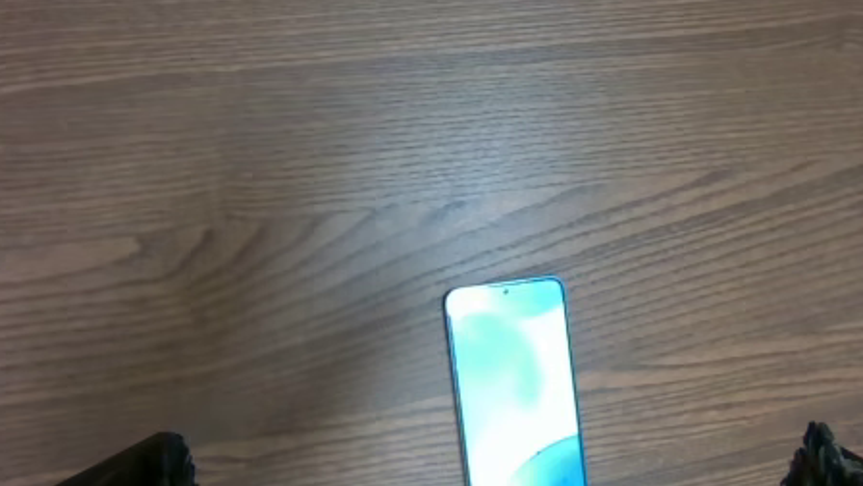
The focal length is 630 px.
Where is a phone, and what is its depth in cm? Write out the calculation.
Location: (513, 405)
Edges: (459, 417), (574, 403)
Size in the image = sqrt((574 - 459)^2 + (417 - 403)^2) = 116 px
Real size: about 7.3 cm
Depth = focal length * real size / size in the image = 630 * 7.3 / 116 = 39.6 cm
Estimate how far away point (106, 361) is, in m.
0.349
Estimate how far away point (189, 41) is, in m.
0.361
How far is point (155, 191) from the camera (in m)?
0.356
